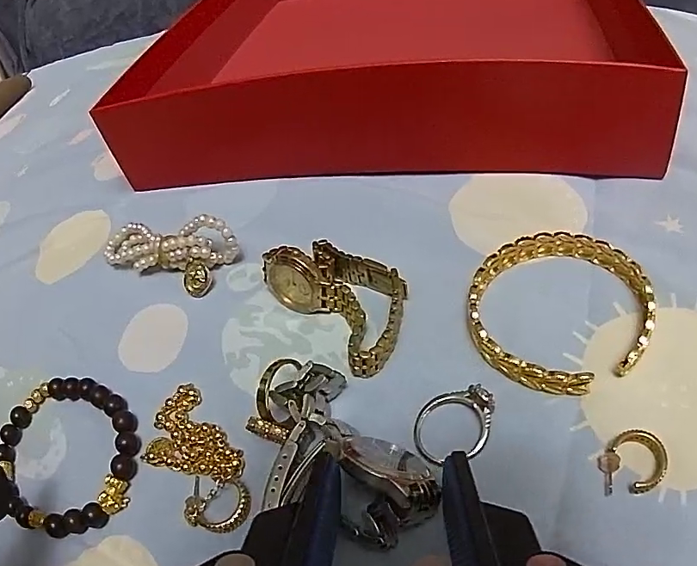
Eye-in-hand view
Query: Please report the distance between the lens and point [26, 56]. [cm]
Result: Roughly 95.5 cm.
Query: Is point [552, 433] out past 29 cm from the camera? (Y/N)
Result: N.
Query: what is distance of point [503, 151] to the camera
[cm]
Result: Point [503, 151] sits about 19.0 cm away.
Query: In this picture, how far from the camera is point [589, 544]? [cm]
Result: It's 10.9 cm away.
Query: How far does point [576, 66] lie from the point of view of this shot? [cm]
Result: Approximately 15.5 cm.
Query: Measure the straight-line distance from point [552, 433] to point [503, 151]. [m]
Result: ~0.108 m
